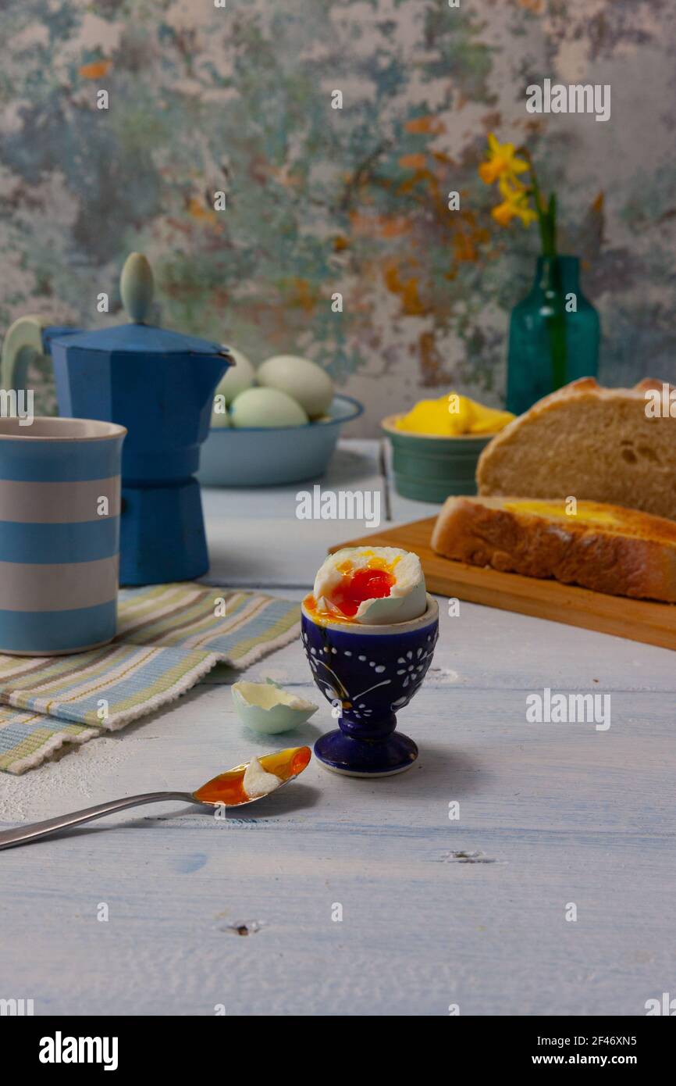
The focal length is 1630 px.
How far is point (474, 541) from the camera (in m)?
0.79
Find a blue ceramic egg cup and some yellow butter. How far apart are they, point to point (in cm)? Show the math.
Blue ceramic egg cup: at (368, 688), depth ≈ 60.1 cm
Yellow butter: at (453, 417), depth ≈ 93.3 cm
Offset in the image plane ≈ 13.7 cm
Depth offset = 93.3 - 60.1 = 33.2 cm
Total distance = √(offset in the image plane² + depth offset²) = √(13.7² + 33.2²) = 35.9 cm
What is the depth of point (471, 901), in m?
0.56
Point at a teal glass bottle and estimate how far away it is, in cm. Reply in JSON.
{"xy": [550, 334], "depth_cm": 100.6}
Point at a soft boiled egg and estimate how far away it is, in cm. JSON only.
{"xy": [369, 587], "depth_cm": 60.8}
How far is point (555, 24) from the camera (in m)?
1.08
